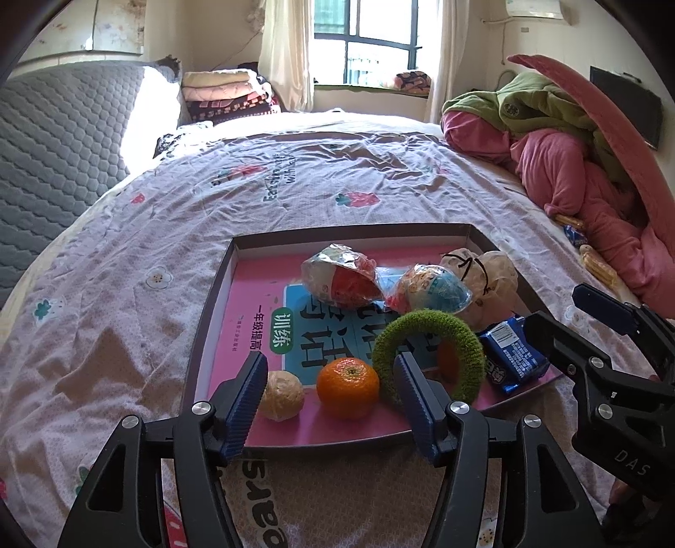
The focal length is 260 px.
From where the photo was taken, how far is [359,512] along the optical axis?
111 millimetres

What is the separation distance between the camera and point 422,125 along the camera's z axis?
1.093m

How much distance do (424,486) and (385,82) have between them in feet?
10.655

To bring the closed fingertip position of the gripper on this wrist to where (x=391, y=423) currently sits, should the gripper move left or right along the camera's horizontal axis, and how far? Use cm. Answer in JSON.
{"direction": "right", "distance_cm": 3.9}

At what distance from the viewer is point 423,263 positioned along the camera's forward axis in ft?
0.924

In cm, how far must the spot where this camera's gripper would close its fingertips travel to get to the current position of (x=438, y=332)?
7.0

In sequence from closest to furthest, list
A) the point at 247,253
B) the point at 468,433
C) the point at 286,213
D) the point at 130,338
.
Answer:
the point at 468,433, the point at 130,338, the point at 247,253, the point at 286,213

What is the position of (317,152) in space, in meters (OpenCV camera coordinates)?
(-0.039, -0.339, 0.581)

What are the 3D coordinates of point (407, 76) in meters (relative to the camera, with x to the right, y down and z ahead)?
(0.783, -2.250, 1.993)

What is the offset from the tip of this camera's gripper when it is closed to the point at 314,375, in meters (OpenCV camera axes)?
(-0.014, 0.029, 0.053)

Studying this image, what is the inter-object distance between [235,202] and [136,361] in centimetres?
29.9

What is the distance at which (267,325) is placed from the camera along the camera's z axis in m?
0.221

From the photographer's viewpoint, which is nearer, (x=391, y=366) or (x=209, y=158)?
(x=391, y=366)

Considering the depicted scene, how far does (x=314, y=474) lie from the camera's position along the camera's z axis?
0.131m

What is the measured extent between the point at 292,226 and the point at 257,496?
313 millimetres

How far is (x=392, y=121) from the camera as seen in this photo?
113.8cm

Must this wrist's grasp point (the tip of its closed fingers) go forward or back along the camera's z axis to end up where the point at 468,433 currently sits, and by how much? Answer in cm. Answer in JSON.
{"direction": "back", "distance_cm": 7.0}

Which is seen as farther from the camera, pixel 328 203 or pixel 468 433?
pixel 328 203

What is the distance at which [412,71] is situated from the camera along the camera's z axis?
1.957 m

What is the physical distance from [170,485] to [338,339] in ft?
0.568

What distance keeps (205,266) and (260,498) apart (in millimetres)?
249

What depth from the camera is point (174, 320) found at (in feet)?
0.714

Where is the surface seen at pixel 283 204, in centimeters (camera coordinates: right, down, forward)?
(-7.9, -13.3, 38.9)

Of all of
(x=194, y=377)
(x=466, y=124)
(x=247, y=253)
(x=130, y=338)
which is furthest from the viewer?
(x=466, y=124)

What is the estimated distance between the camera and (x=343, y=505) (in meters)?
0.115

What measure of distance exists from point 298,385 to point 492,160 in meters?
0.928

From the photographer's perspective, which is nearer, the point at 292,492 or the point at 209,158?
the point at 292,492
